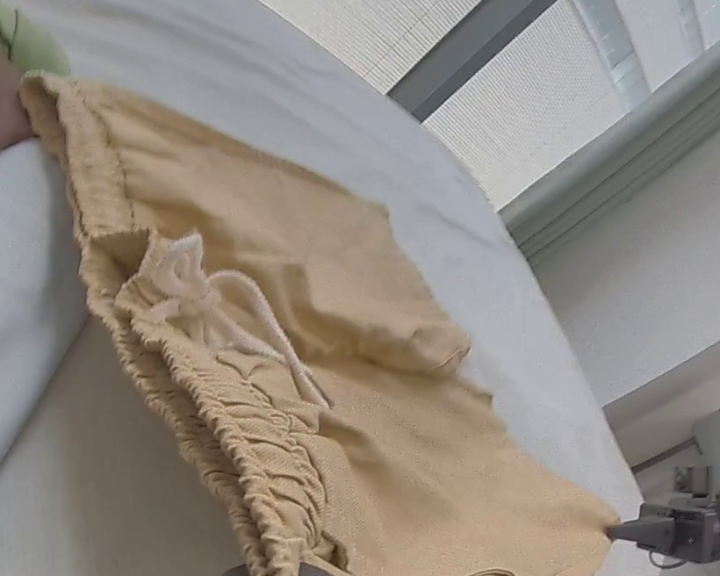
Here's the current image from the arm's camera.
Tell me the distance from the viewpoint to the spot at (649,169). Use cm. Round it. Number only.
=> 187
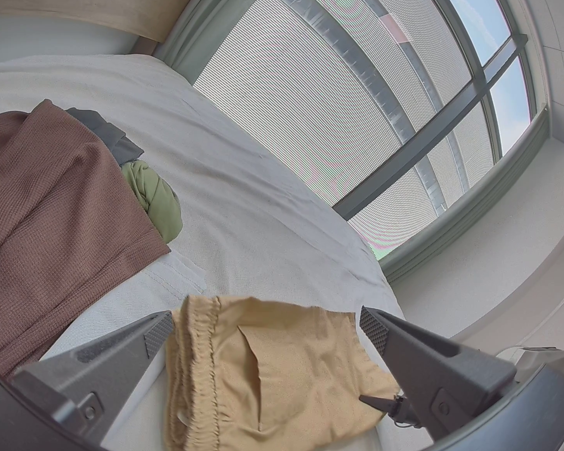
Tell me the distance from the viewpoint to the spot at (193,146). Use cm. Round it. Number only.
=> 46
